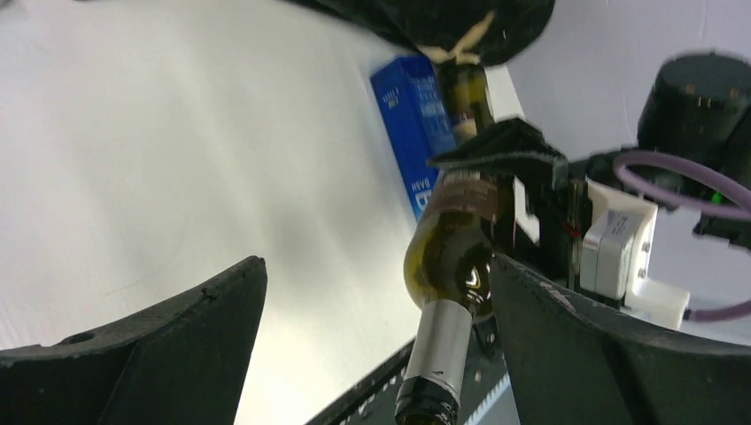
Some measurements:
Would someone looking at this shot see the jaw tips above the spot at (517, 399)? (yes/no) Yes
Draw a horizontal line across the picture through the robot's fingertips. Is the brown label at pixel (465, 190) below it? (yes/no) No
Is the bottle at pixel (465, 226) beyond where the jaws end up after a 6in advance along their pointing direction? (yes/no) No
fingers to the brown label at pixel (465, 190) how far About 5.9in
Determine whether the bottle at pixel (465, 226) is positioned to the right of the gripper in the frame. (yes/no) Yes
